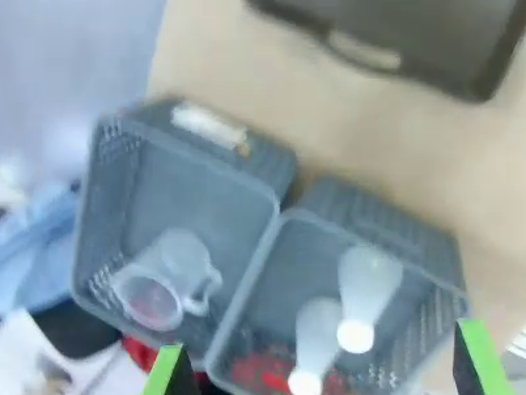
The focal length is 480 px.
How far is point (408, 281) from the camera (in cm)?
60.2
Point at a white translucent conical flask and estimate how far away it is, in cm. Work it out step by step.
Position in the image: (319, 315)
Edge pixels: (296, 347), (338, 352)
Size in the image = √((338 − 296)² + (352 − 347)²) = 42 px
Actual size ≈ 5.4 cm
Depth = focal length × actual size / size in the image = 480 × 5.4 / 42 = 61.7 cm
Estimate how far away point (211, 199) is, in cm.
63.2
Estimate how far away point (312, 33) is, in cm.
47.3
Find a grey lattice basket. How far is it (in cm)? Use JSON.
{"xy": [160, 177], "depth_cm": 64.0}
